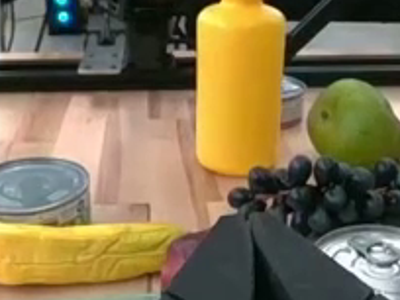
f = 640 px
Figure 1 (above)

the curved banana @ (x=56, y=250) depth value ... 15.2 inches.
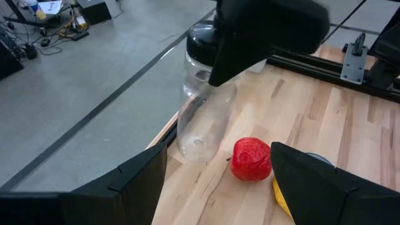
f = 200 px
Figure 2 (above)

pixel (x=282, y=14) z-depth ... 4.5 inches.
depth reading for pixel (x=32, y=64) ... 84.9 inches.
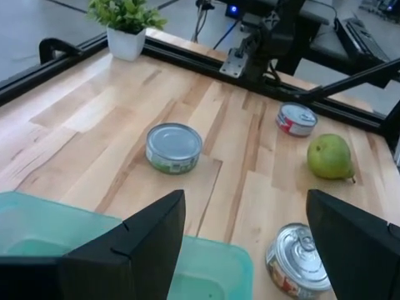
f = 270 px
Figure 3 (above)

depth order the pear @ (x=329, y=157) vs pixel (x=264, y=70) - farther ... Pixel (x=264, y=70).
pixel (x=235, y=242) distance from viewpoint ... 13.6 inches.
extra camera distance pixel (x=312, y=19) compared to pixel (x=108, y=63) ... 8.0 inches.
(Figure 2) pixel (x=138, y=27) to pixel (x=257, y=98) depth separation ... 80.4 inches.
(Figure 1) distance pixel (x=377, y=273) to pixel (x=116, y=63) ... 19.8 inches.
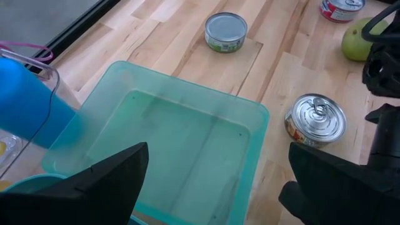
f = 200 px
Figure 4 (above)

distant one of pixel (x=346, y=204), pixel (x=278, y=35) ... Pixel (x=278, y=35).
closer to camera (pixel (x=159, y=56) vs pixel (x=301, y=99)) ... Pixel (x=301, y=99).
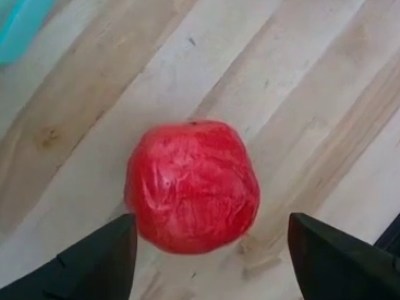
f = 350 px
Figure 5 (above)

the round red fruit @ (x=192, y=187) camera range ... 6.8 inches.
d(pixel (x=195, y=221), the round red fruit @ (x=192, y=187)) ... 0.7 inches.
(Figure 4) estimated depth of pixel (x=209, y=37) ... 16.0 inches.
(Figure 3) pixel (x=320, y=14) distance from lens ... 33.3 inches.
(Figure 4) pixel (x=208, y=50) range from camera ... 16.6 inches.
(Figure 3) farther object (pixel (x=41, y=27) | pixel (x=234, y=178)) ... Pixel (x=41, y=27).
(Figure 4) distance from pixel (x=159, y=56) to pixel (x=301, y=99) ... 11.0 inches.
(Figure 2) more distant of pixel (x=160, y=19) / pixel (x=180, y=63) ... Pixel (x=160, y=19).
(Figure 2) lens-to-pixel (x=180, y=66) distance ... 79.1 inches.
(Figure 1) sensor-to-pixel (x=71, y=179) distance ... 17.9 inches.
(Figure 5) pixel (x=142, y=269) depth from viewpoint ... 9.9 inches.
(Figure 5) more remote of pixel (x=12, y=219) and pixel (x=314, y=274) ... Pixel (x=12, y=219).
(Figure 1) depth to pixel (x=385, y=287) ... 13.6 inches.
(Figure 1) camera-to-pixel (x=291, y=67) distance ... 30.7 inches.
